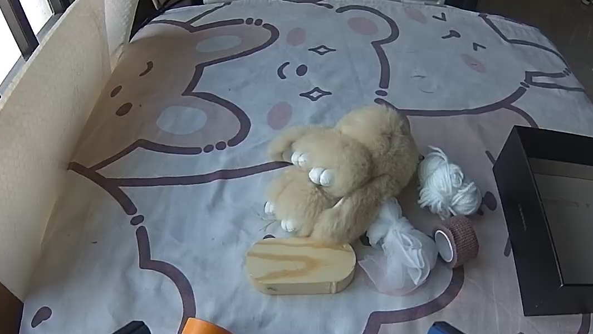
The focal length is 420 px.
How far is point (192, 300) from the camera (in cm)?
35.9
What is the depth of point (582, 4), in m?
1.07
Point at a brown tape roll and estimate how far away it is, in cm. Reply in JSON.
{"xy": [460, 248], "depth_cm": 33.5}
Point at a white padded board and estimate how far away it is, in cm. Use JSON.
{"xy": [28, 134], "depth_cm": 34.9}
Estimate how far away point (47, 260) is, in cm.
39.6
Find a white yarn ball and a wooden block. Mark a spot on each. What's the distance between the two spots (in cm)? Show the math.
White yarn ball: at (449, 184), depth ≈ 35.9 cm
Wooden block: at (301, 268), depth ≈ 34.7 cm
Difference in the image plane ≈ 15.4 cm
Depth difference = 35.9 - 34.7 = 1.2 cm
Total distance = √(difference in the image plane² + depth difference²) = √(15.4² + 1.2²) = 15.4 cm
